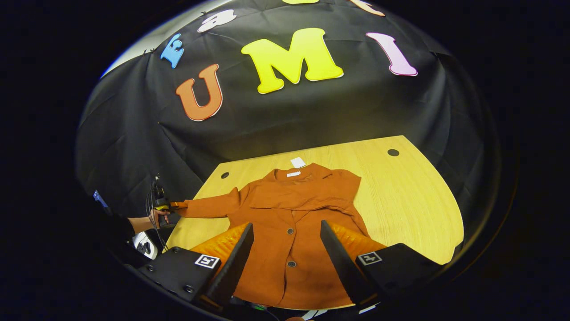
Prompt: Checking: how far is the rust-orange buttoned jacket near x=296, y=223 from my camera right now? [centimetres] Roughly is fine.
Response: Roughly 38 centimetres.

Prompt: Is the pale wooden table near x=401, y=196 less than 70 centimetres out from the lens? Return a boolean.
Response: true

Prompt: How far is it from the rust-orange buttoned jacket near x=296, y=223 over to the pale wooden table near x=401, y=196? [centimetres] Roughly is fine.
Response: ~34 centimetres

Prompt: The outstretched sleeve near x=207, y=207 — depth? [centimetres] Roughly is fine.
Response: I'd say 55 centimetres.

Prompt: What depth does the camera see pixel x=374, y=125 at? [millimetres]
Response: Pixel x=374, y=125 sits about 568 millimetres away.

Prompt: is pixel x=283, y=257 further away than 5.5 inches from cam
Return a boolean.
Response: true

